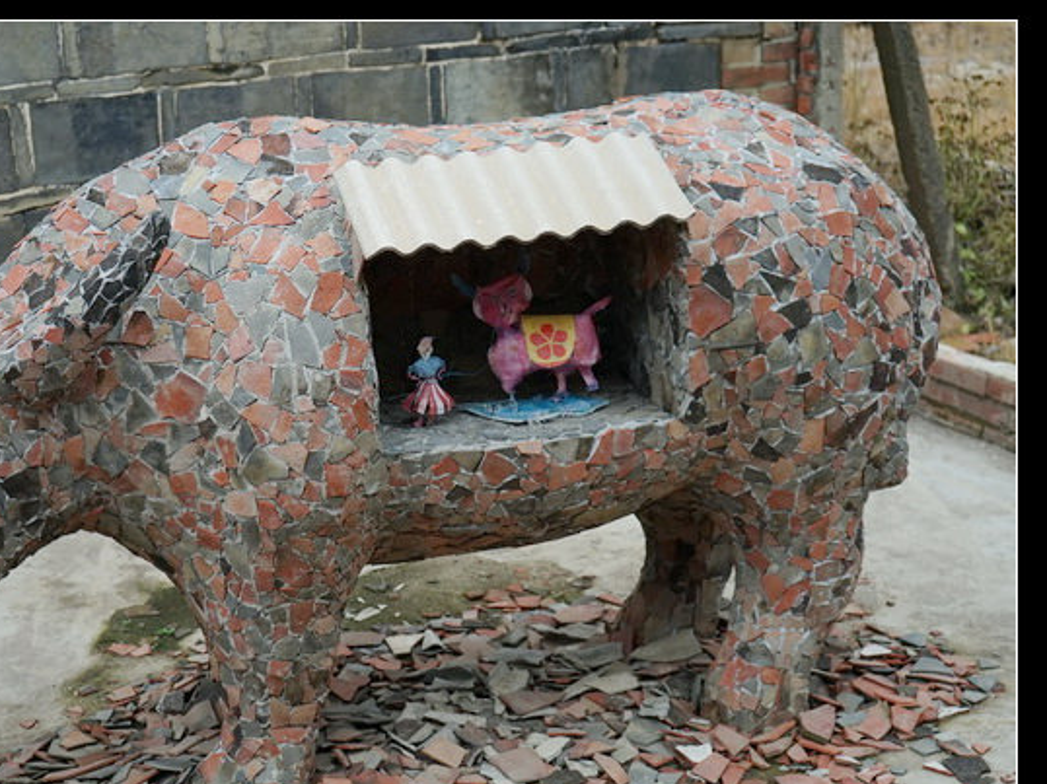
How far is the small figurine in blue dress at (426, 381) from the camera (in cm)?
432.8
